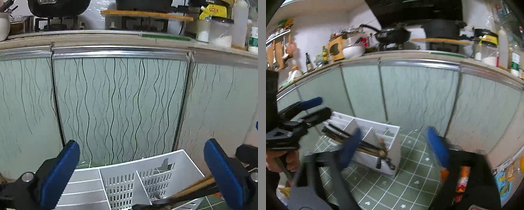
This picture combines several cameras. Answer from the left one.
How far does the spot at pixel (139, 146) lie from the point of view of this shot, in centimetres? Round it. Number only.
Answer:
67
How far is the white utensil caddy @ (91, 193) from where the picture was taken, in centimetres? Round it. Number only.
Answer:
18
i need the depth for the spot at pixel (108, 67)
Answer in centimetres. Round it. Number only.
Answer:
51
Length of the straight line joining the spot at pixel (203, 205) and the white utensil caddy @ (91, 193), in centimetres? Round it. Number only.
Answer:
30
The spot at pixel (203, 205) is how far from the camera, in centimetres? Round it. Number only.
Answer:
33
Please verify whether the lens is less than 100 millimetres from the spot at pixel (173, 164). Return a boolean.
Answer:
false
